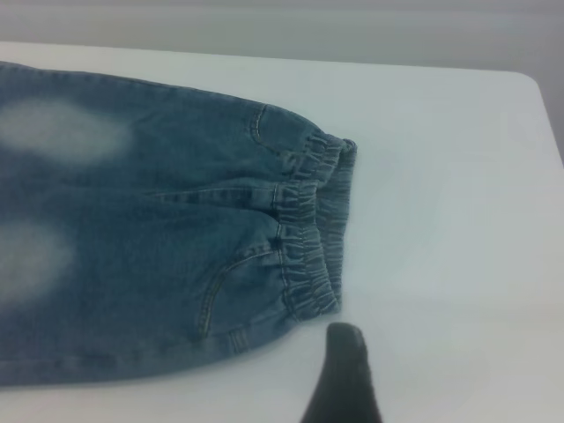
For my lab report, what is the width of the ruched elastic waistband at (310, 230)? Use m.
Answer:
roughly 0.064 meters
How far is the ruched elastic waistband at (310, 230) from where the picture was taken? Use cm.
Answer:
roughly 51.9 centimeters
